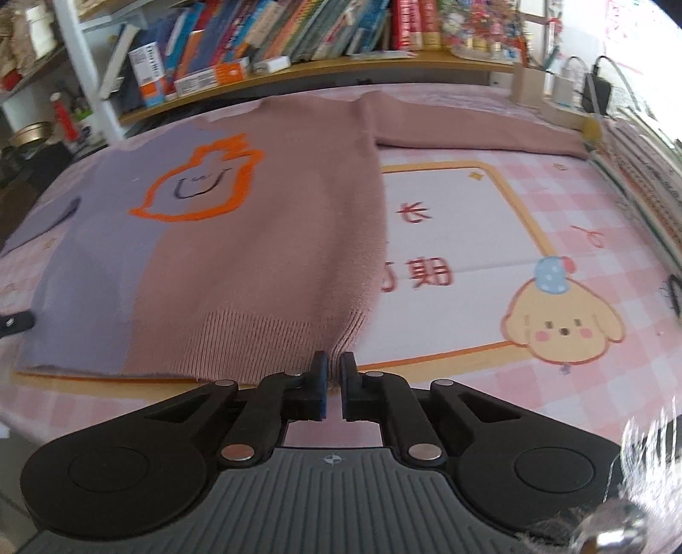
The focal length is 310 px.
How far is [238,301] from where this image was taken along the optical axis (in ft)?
0.65

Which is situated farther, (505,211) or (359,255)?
(505,211)

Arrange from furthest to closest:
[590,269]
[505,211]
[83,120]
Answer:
[83,120], [505,211], [590,269]

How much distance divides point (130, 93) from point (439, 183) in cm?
70.3

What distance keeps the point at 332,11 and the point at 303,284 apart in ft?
1.88

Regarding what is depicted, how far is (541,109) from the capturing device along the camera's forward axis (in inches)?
14.16

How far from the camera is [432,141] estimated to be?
311mm

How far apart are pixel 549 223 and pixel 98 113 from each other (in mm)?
796

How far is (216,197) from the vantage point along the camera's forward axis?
28.7cm

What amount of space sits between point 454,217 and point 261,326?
17.0 cm

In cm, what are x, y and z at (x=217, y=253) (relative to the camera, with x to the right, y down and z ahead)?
(-8.6, -2.4, 23.3)

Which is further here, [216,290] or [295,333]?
[216,290]

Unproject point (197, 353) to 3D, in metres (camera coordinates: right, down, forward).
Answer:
(-0.070, 0.037, 0.156)

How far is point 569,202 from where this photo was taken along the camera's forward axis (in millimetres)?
235

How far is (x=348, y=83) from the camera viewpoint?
2.320ft

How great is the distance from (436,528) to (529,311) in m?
0.18

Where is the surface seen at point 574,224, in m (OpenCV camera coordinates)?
(0.216, -0.053, 0.217)

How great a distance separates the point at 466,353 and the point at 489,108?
0.41 metres

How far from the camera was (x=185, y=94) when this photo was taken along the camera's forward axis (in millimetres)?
509

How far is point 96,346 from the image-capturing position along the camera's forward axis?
0.567 ft

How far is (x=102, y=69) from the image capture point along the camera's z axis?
17.09 inches

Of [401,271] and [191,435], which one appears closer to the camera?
[191,435]

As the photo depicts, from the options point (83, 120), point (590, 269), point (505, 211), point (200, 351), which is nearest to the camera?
point (200, 351)
